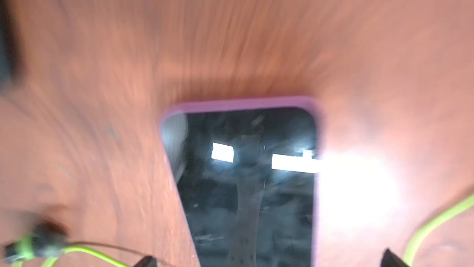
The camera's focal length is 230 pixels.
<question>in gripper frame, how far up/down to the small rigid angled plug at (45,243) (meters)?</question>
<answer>It's 0.023 meters down in the gripper's frame.</answer>
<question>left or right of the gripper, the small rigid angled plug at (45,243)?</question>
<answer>Hmm, left.</answer>
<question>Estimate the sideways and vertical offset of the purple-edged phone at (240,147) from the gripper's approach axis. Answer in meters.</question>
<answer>Shift 0.015 meters to the left and 0.031 meters up.</answer>
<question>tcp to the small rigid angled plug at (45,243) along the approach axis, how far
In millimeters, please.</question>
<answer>26 millimeters in the pointing direction.</answer>
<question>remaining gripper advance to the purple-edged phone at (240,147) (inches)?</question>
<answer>Around 1.3 inches forward.</answer>
